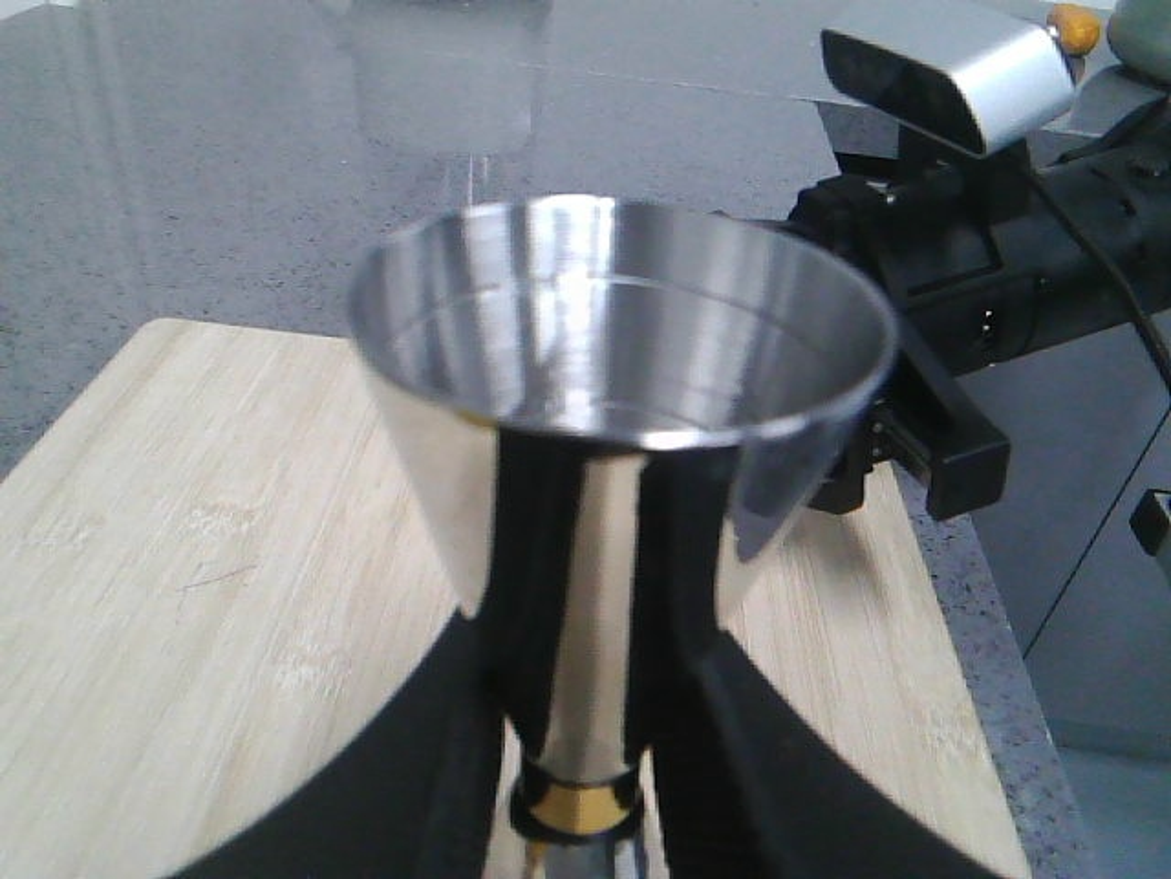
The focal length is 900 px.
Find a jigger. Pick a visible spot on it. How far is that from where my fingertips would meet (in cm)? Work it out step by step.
Where the fingertips would meet: pixel (583, 659), depth ~ 11.6 cm
Jigger: pixel (619, 385), depth ~ 10.4 cm
Ahead = object depth - fingertip depth = 10.4 - 11.6 = -1.2 cm
Right of the fingertips ~ 0.4 cm
Down from the fingertips ~ -3.5 cm
Straight-line distance = sqrt(ahead**2 + right**2 + down**2) = sqrt((-1.2)**2 + 0.4**2 + (-3.5)**2) = 3.7 cm
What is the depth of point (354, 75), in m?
0.67
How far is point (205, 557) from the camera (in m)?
0.25
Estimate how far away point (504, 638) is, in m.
0.08
